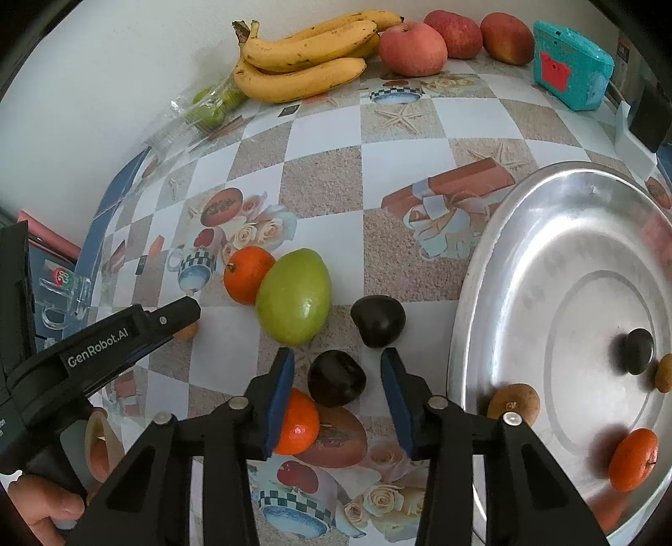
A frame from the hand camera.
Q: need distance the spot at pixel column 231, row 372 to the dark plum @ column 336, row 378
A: 8.4 centimetres.
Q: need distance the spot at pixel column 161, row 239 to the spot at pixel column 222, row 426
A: 25.5 centimetres.
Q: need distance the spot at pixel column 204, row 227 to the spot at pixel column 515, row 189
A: 24.0 centimetres.
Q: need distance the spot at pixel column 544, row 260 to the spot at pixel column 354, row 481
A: 16.3 centimetres.
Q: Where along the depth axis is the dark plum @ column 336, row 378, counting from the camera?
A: 11.5 centimetres.
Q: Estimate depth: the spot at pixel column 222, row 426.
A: 6.3 centimetres.
